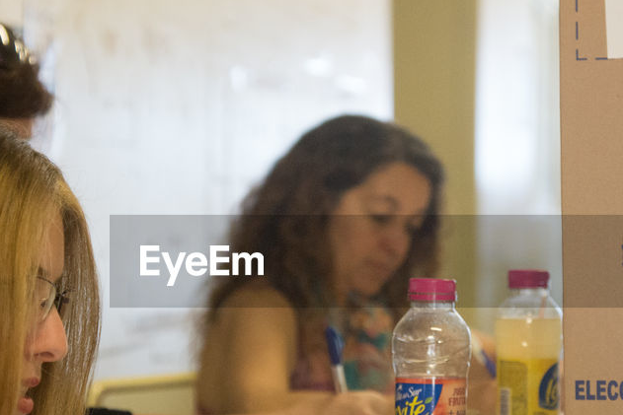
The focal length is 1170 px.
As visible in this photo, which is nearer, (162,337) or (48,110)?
(48,110)

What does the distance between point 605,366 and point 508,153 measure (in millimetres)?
5066

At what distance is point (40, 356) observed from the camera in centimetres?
94

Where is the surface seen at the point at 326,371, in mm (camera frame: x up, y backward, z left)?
(-315, -2242, -28)

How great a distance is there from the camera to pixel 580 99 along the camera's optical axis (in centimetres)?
105

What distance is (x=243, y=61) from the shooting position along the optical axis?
303 centimetres

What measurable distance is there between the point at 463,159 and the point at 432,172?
9.37 feet

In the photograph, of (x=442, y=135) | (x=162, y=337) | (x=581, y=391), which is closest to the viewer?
(x=581, y=391)

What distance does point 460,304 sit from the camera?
524 centimetres

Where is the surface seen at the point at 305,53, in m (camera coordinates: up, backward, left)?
(0.45, -3.45, 0.02)

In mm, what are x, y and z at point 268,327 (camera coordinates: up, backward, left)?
(-223, -2161, 80)

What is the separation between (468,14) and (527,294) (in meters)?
3.76

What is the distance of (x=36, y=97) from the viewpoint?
158cm

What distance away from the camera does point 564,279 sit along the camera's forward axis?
1033mm

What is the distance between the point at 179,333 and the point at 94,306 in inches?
65.1

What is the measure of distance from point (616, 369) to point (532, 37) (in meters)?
5.58

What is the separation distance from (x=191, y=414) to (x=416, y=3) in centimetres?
342

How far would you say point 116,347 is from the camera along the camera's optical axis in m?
2.41

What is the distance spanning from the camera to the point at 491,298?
580 centimetres

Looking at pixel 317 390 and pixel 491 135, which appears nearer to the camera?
pixel 317 390

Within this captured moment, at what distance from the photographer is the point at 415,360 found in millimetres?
1225

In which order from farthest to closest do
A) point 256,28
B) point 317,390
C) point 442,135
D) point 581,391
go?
point 442,135 > point 256,28 > point 317,390 > point 581,391

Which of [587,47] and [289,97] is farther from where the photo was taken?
[289,97]
